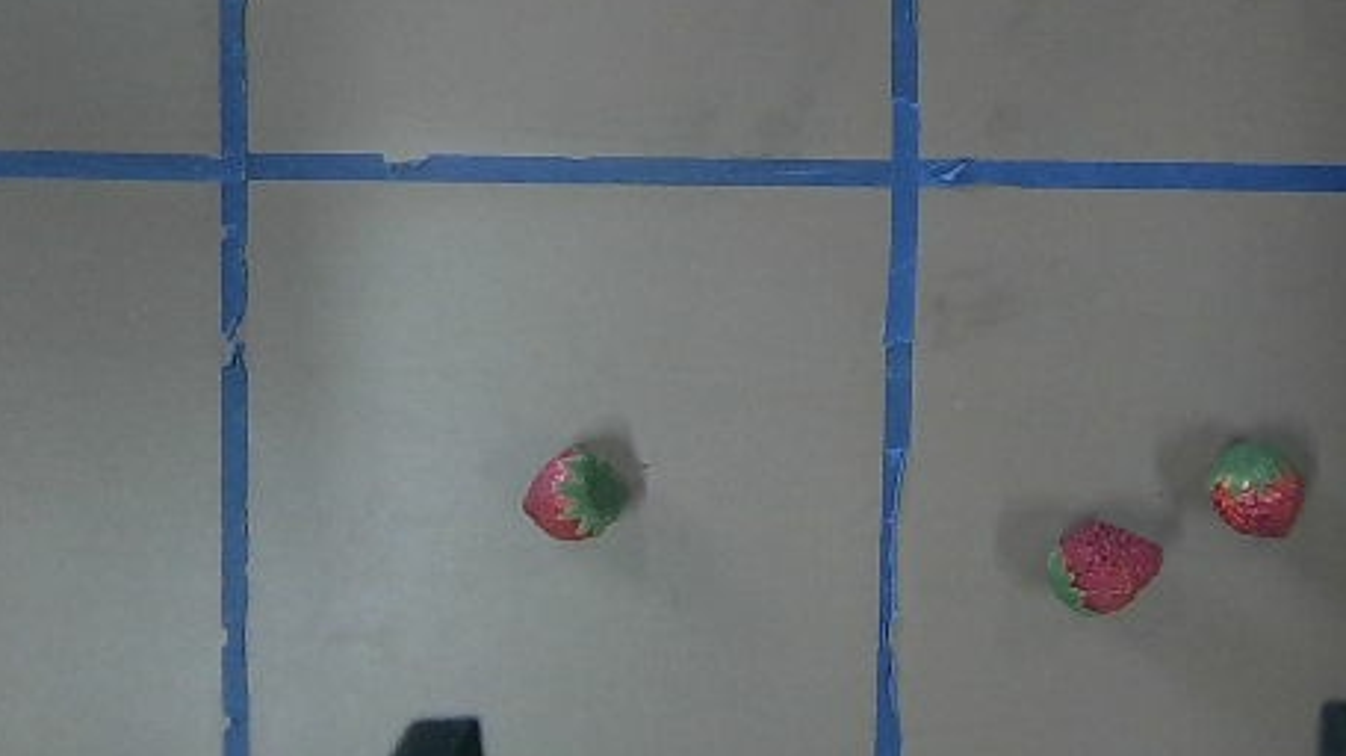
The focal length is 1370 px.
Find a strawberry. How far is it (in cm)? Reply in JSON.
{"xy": [1102, 562], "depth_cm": 47.7}
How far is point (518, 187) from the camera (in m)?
0.496
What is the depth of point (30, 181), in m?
0.496
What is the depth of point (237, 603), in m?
0.507
